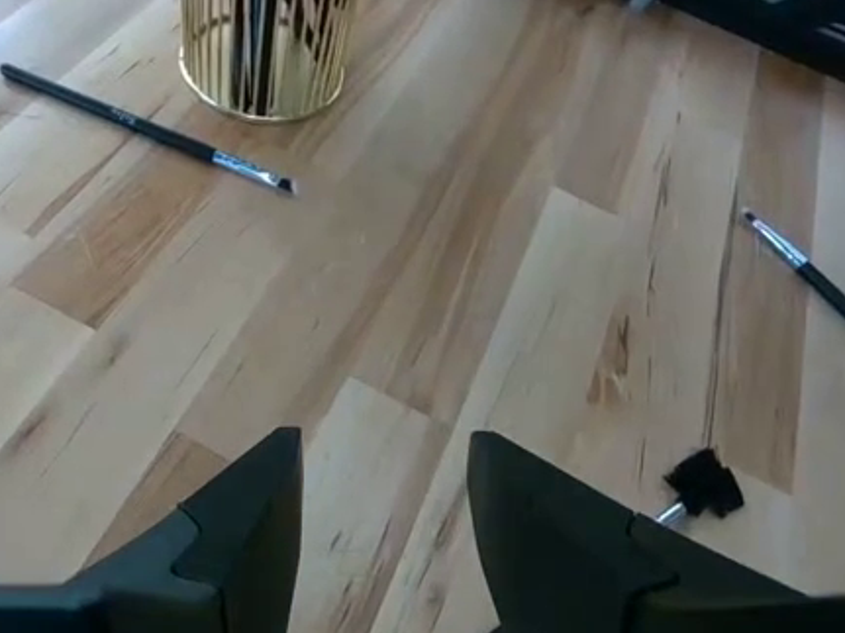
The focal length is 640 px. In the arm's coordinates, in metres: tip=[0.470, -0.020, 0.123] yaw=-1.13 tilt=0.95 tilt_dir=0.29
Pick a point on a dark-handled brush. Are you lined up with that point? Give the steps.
Dark-handled brush: at (702, 481)
Where the gripper would land, going straight down: (302, 604)
Gap right in the image ≈ 0.151 m
Gap up in the image ≈ 0.047 m
Image right, in the arm's axes = (cos(yaw), sin(yaw)) = (cos(-1.13), sin(-1.13)) = (0.427, -0.904)
Image up, in the arm's axes = (-sin(yaw), cos(yaw)) = (0.904, 0.427)
Move = gap right × image right + gap up × image up = 0.151 × (0.427, -0.904) + 0.047 × (0.904, 0.427) = (0.107, -0.116) m
New position = tip + move = (0.470, -0.020) + (0.107, -0.116) = (0.577, -0.136) m
Length of the move = √(0.107² + (-0.116)²) = 0.158 m
Lined up (within 0.02 m)? 0.158 ≥ 0.02, so no
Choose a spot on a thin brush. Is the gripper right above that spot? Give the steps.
Thin brush: at (167, 138)
Where the gripper would land, going straight down: (302, 604)
Gap right in the image ≈ -0.068 m
Gap up in the image ≈ 0.187 m
Image right, in the arm's axes = (cos(yaw), sin(yaw)) = (cos(-1.13), sin(-1.13)) = (0.427, -0.904)
Image up, in the arm's axes = (-sin(yaw), cos(yaw)) = (0.904, 0.427)
Move = gap right × image right + gap up × image up = -0.068 × (0.427, -0.904) + 0.187 × (0.904, 0.427) = (0.140, 0.141) m
New position = tip + move = (0.470, -0.020) + (0.140, 0.141) = (0.610, 0.121) m
Length of the move = √(0.140² + 0.141²) = 0.199 m
Lined up (within 0.02 m)? 0.199 ≥ 0.02, so no
